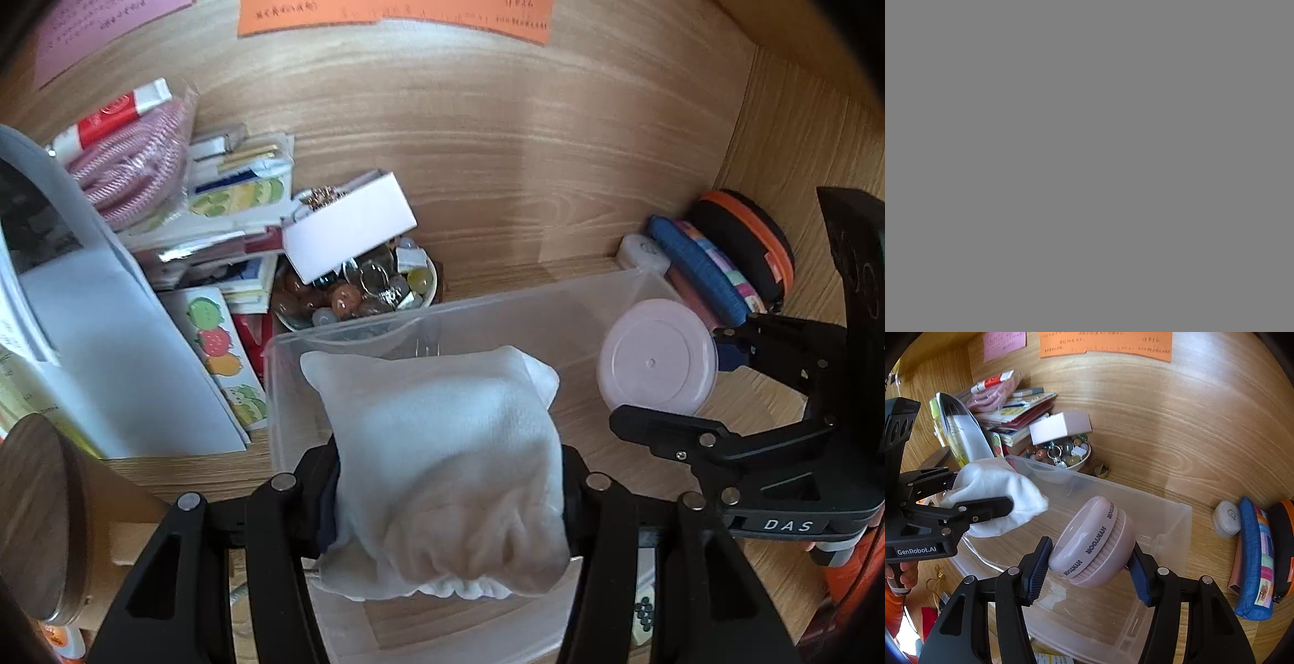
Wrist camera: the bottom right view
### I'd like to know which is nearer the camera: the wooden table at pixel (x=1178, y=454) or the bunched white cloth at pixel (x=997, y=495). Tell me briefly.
The bunched white cloth, I think.

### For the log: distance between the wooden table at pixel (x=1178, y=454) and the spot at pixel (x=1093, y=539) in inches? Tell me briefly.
About 8.4 in.

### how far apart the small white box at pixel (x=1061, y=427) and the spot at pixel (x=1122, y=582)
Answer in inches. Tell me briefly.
That's roughly 8.3 in.

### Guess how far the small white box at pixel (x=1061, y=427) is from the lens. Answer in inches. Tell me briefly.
The camera is 7.6 in from the small white box at pixel (x=1061, y=427).

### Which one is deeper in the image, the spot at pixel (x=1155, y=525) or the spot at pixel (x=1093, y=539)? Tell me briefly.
The more distant is the spot at pixel (x=1155, y=525).

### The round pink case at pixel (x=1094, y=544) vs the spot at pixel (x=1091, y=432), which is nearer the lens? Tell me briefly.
Going with the round pink case at pixel (x=1094, y=544).

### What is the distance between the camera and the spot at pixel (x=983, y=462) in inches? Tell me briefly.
Roughly 4.9 in.

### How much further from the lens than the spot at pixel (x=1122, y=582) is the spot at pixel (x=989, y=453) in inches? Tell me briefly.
2.2 in more distance.

